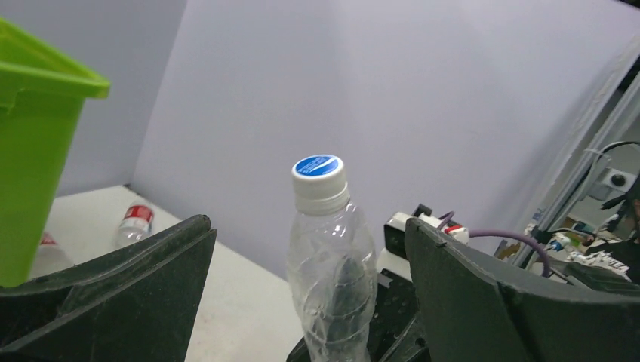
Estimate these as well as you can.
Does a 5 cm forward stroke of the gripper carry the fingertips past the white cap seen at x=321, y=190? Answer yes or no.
yes
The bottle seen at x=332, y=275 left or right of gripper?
right
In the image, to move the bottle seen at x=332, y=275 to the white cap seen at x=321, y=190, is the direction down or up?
up
